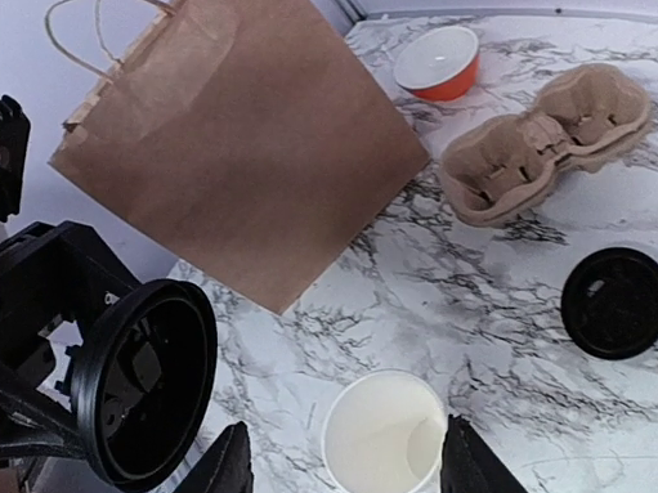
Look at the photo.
After a 8 inches push forward along its pointing axis, is the end effector still shy of the brown paper bag at column 242, row 128?
Yep
After a 20 inches push forward along its pointing axis, is the end effector still shy of the two-pocket pulp carrier at column 545, row 140?
Nope
After a 5 inches push forward along its pointing axis, is the end effector still shy of the black lid at column 146, row 381?
Nope
does the gripper need to shift right to line up with the brown paper bag at column 242, row 128
Nope
Relative to my fingertips, how far to the side is the two-pocket pulp carrier at column 545, row 140 in inches?
Right: 7.0 inches
Compute the lateral displacement of the black lid at column 146, row 381 from the center of the fingertips. Answer in inches.
Left: 3.2 inches
